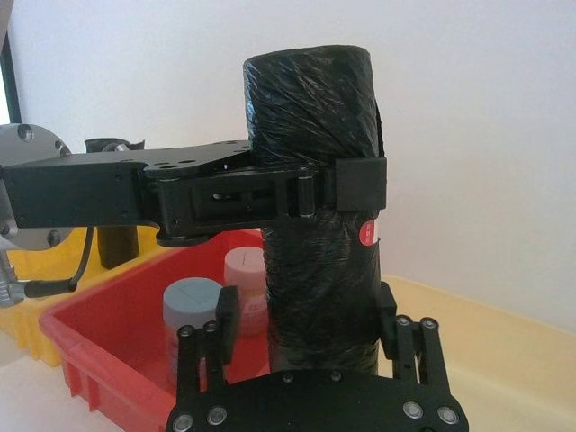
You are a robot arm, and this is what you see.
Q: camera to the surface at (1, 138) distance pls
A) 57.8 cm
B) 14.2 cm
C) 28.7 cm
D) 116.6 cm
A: B
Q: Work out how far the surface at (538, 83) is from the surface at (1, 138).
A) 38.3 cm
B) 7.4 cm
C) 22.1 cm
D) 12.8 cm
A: A
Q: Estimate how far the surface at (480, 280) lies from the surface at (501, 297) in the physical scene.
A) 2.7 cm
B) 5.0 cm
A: A
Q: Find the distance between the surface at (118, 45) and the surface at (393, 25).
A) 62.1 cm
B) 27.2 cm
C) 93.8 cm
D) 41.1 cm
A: D
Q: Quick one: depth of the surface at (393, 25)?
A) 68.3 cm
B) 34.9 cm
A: B
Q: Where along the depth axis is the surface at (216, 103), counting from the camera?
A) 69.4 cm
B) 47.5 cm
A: B
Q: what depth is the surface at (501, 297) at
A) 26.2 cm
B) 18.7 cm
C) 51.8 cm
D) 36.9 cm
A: D
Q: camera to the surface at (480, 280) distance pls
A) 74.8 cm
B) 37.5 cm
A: B
